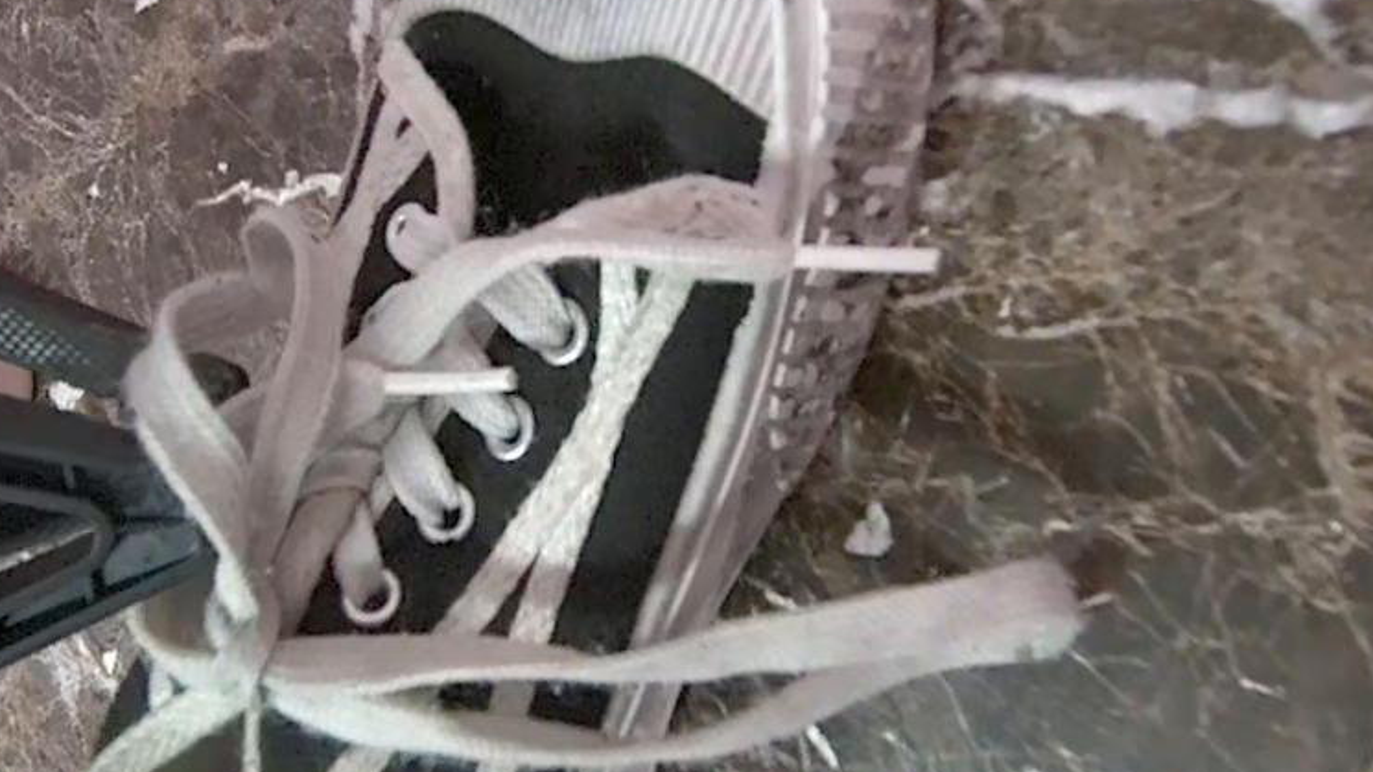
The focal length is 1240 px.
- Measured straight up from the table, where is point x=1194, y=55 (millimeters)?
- It's 0 mm up.
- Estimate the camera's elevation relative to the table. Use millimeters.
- The camera is at 175 mm.
